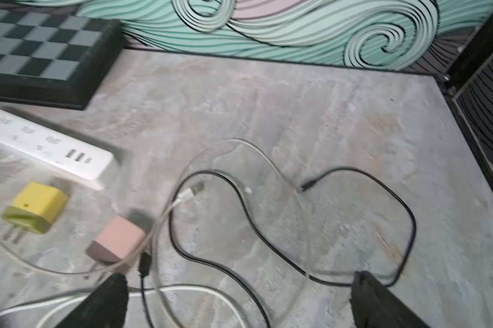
The forward offset of the pink charger near 121,236 from the gripper's fingertips along the gripper's axis is 131 millimetres.
To line the gripper up with the pink charger near 121,236, it needs to move 119 millimetres left.
With respect to the gripper tips, the lateral displacement of the yellow charger near 31,213 is 221 millimetres left.
